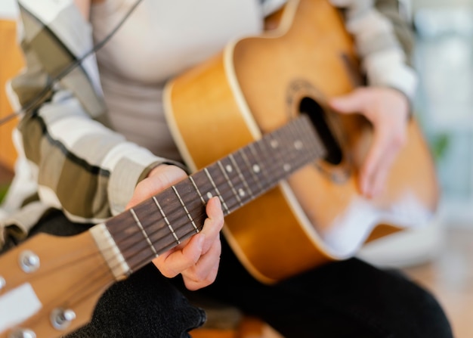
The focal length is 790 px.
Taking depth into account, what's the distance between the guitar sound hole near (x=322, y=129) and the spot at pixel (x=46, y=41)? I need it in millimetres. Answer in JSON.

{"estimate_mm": 387}

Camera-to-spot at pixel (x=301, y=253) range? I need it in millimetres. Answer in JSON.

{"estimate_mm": 947}

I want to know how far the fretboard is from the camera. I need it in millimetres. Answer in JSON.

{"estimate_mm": 734}

